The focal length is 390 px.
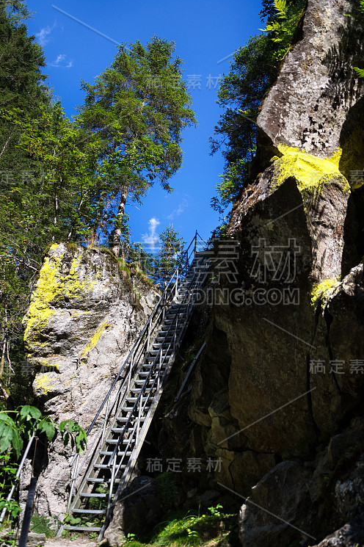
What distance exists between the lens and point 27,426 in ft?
8.16

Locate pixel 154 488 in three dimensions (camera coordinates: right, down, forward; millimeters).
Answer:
(-501, 3915, 7033)

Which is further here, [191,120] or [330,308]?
[191,120]

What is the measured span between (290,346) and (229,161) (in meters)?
10.5

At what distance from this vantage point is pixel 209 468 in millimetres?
6105

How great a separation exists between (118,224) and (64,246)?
3.35m

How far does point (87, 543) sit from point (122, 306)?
19.3ft

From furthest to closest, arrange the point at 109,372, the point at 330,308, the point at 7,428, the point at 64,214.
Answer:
the point at 64,214 → the point at 109,372 → the point at 330,308 → the point at 7,428

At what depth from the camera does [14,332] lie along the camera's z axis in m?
12.8

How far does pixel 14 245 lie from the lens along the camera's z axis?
12445 mm

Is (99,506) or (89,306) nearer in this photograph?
(99,506)

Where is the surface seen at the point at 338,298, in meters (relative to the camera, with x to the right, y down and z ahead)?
(1.77, 0.28, 4.35)

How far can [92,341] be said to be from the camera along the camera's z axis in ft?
33.8

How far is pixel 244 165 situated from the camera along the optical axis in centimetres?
1097

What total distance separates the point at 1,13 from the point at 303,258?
26863 millimetres

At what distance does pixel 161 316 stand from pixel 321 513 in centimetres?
873

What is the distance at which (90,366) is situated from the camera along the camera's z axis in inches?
393

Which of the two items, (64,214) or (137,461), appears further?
(64,214)

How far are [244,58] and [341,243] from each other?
458 inches

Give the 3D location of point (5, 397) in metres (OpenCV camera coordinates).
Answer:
(-5.12, 3.60, 11.22)

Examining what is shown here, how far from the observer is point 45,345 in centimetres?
976

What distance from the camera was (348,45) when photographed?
6.25m

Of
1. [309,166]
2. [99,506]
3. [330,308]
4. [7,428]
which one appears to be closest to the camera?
[7,428]
